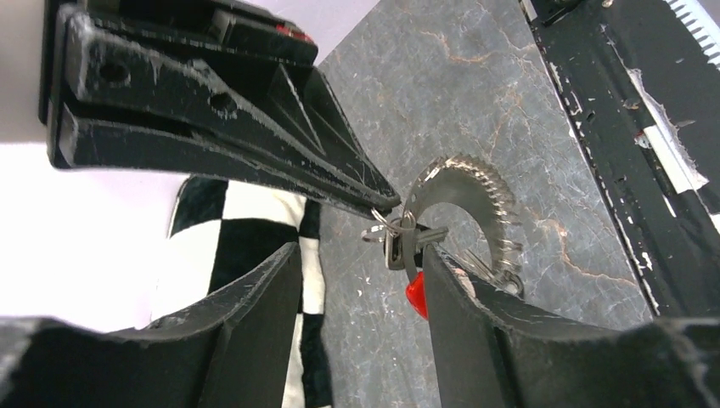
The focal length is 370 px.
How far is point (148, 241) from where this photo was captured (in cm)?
75.7

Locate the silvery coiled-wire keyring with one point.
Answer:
(477, 183)

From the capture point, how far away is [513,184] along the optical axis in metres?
0.423

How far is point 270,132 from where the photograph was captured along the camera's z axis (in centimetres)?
13.8

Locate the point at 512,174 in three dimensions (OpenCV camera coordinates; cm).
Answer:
(17.1, -3.6, 42.8)

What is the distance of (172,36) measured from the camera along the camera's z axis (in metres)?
0.125

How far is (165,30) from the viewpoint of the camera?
0.410 ft

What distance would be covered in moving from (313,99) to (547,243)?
11.88 inches

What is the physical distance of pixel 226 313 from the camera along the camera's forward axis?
0.263 feet

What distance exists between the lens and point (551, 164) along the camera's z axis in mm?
396

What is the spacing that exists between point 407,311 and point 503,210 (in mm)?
345

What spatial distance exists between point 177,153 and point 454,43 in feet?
1.746

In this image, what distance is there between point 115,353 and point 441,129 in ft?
1.732

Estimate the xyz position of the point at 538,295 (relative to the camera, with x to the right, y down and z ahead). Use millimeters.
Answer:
(174, 90, 367)

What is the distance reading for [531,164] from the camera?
41.5 centimetres

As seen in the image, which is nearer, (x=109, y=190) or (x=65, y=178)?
(x=65, y=178)

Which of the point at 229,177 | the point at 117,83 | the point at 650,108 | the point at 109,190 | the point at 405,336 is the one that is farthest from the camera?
the point at 109,190

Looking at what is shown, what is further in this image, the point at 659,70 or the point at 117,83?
the point at 659,70
